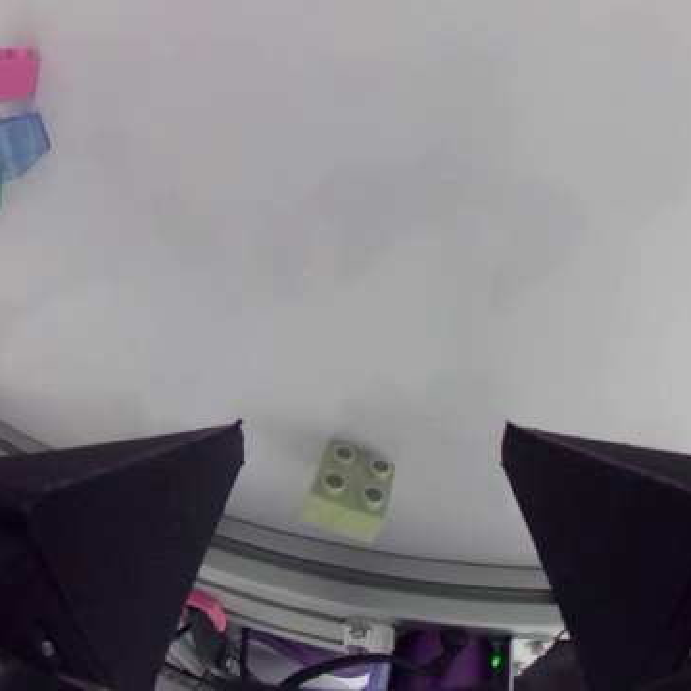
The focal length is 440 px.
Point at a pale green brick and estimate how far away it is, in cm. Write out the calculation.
Position in the image: (354, 486)
Opposite edges: (315, 476), (386, 502)
Apparent size = sqrt((386 - 315)^2 + (502 - 476)^2) = 76 px
Physical size: about 2.9 cm
Depth = focal length * physical size / apparent size = 440 * 2.9 / 76 = 16.8 cm
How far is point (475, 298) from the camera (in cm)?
14.2
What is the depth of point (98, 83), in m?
0.125
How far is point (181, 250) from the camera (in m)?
0.153
